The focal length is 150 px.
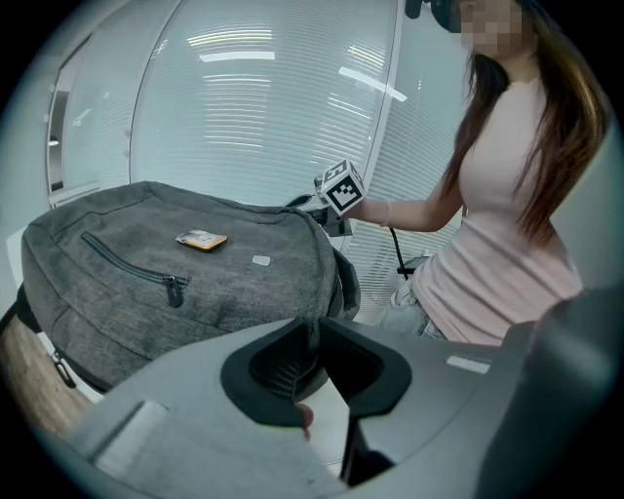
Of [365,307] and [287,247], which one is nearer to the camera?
[287,247]

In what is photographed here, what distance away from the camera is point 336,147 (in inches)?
19.72

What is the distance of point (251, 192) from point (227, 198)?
103 mm

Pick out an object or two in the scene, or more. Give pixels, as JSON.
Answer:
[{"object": "bag", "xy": [175, 283]}]

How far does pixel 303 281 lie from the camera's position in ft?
0.481

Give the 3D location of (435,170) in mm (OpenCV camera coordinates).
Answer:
(634, -399, 573)

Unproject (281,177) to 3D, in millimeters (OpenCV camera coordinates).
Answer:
(-117, -270, 532)

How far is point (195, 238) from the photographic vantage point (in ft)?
0.558

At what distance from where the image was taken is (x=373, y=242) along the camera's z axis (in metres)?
0.714

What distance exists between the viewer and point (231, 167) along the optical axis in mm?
485

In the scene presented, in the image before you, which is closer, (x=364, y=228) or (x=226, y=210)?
(x=226, y=210)

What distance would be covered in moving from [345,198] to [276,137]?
16.54 inches

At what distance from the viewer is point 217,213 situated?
0.251 meters

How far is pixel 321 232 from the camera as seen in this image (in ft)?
0.656

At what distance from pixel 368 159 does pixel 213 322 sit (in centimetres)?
66.6

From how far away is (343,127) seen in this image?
46.5cm

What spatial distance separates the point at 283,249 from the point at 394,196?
0.642 meters

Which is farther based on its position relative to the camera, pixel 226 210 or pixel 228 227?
pixel 226 210
